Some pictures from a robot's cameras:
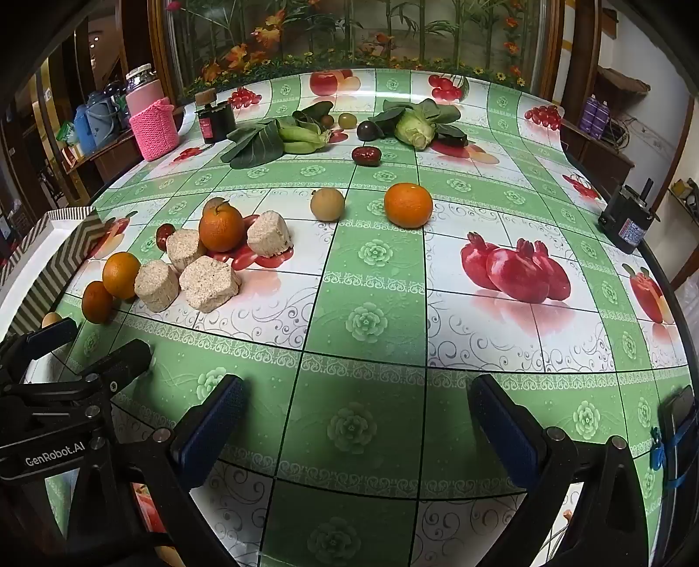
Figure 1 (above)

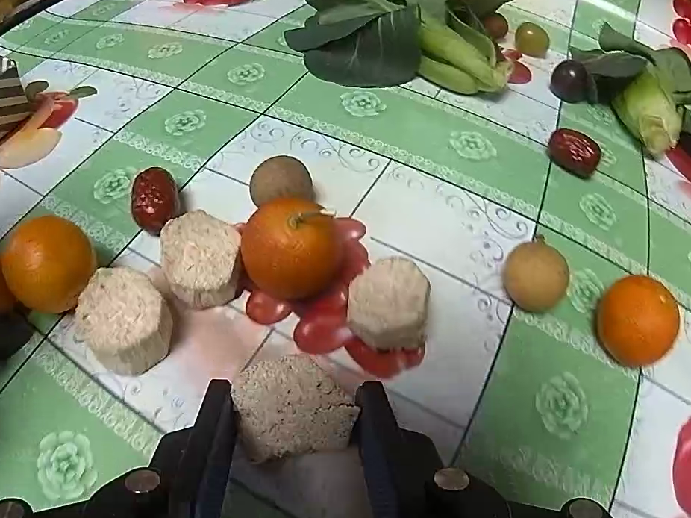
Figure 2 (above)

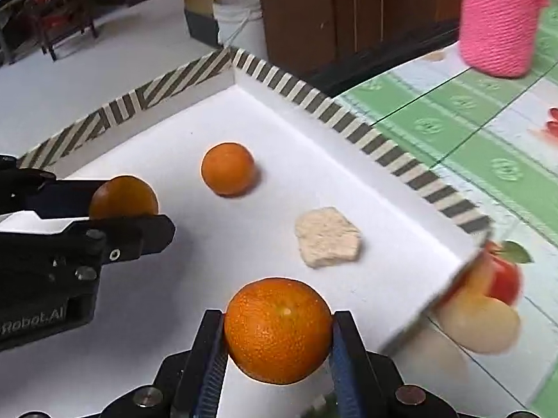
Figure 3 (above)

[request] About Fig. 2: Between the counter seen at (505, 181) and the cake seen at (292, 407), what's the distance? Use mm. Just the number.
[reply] 143
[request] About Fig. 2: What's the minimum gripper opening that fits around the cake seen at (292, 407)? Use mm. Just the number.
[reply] 29
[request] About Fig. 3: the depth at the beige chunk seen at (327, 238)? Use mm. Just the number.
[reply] 190
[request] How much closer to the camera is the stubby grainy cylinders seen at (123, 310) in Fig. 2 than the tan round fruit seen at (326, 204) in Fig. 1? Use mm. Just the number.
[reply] 35
